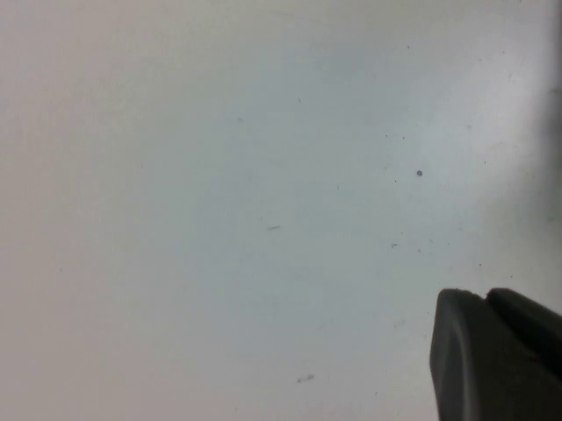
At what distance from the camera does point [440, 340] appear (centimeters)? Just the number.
10.9
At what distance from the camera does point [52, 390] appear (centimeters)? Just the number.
23.5
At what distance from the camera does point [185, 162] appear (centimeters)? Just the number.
27.1
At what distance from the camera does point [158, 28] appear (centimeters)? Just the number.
28.2
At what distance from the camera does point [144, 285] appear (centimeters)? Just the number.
25.4
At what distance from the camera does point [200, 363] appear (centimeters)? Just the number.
25.3
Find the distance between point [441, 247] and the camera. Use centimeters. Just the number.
29.9
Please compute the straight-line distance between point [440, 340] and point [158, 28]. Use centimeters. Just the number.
23.4
